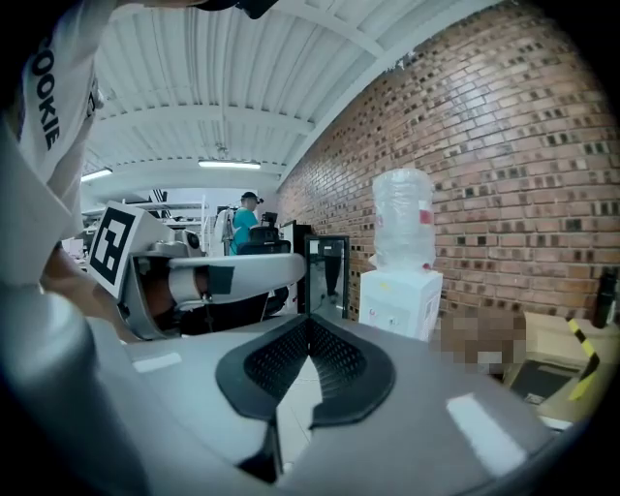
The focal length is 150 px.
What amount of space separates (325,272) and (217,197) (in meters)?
3.413

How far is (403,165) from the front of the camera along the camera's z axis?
788 mm

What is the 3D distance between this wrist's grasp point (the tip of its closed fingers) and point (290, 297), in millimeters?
1840

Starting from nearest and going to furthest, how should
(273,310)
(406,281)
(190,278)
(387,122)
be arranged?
1. (190,278)
2. (406,281)
3. (387,122)
4. (273,310)

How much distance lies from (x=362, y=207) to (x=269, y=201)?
3.023 meters

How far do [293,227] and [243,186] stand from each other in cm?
254.3

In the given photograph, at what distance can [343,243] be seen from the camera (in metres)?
1.159

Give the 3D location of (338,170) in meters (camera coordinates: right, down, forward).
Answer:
(0.282, -0.772, 1.398)

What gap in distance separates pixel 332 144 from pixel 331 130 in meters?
0.205

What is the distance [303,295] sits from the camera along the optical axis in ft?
4.990

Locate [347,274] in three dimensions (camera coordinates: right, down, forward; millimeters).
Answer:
(293, 241, 1156)

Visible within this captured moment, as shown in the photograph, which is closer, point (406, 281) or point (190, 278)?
point (190, 278)

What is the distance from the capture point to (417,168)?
0.710m

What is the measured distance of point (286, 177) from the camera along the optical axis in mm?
2963

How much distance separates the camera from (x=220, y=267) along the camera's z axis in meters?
0.089

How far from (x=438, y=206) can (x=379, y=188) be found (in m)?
0.390

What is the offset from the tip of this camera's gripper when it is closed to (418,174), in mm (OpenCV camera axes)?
(443, -339, 380)

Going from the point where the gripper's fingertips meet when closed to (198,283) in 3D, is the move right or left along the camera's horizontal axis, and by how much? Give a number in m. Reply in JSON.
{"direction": "left", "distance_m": 0.072}

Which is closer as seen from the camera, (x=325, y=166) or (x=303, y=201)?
(x=325, y=166)

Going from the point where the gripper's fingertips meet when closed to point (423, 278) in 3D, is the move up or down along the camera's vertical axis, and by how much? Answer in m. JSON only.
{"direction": "down", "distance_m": 0.076}

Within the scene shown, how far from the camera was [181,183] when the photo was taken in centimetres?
247.3

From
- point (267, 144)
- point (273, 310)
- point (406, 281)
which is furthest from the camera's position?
point (267, 144)

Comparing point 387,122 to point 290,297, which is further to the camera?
point 290,297

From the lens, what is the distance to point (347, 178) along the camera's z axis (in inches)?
50.81

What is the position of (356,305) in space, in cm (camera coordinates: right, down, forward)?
(41.6, 55.1, 124.1)

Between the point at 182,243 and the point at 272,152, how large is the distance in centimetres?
324.2

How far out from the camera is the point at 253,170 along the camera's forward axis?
3189mm
